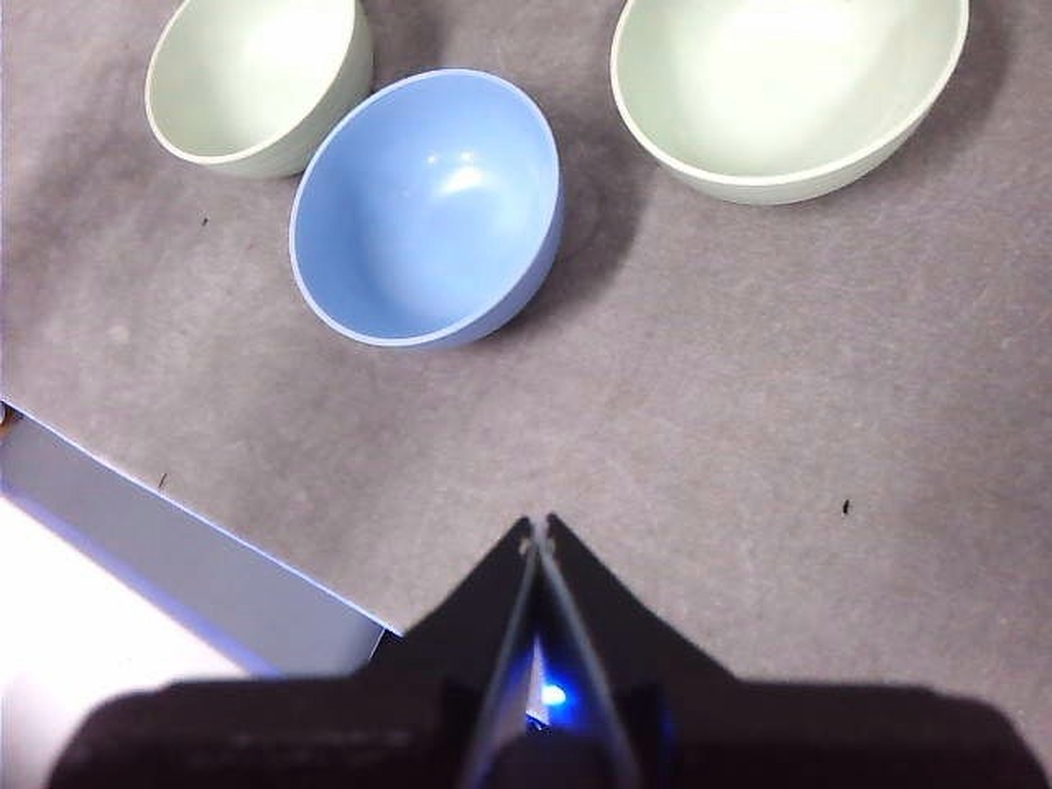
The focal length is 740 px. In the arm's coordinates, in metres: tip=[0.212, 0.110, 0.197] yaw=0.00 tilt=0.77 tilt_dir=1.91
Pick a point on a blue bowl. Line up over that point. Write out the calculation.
Blue bowl: pixel (426, 207)
Going straight down, the gripper lands at: (675, 609)
Offset right in the picture ≈ -0.119 m
Offset up in the picture ≈ 0.205 m
Picture right, in the arm's axes = (cos(yaw), sin(yaw)) = (cos(0.00), sin(0.00)) = (1.000, 0.000)
Picture up, in the arm's axes = (-sin(yaw), cos(yaw)) = (0.000, 1.000)
Move = offset right · picture right + offset up · picture up = -0.119 · (1.000, 0.000) + 0.205 · (0.000, 1.000) = (-0.119, 0.205) m
New position = tip + move = (0.212, 0.110) + (-0.119, 0.205) = (0.093, 0.315) m
Length of the move = √((-0.119)² + 0.205²) = 0.237 m
Lined up before the move (within 0.02 m)? 0.237 ≥ 0.02, so no
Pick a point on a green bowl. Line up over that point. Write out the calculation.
Green bowl: pixel (789, 87)
Going straight down, the gripper lands at: (675, 609)
Offset right in the picture ≈ 0.067 m
Offset up in the picture ≈ 0.234 m
Picture right, in the arm's axes = (cos(yaw), sin(yaw)) = (cos(0.00), sin(0.00)) = (1.000, 0.000)
Picture up, in the arm's axes = (-sin(yaw), cos(yaw)) = (0.000, 1.000)
Move = offset right · picture right + offset up · picture up = 0.067 · (1.000, 0.000) + 0.234 · (0.000, 1.000) = (0.067, 0.234) m
New position = tip + move = (0.212, 0.110) + (0.067, 0.234) = (0.279, 0.344) m
Length of the move = √(0.067² + 0.234²) = 0.243 m
Lined up before the move (within 0.02 m)? 0.243 ≥ 0.02, so no
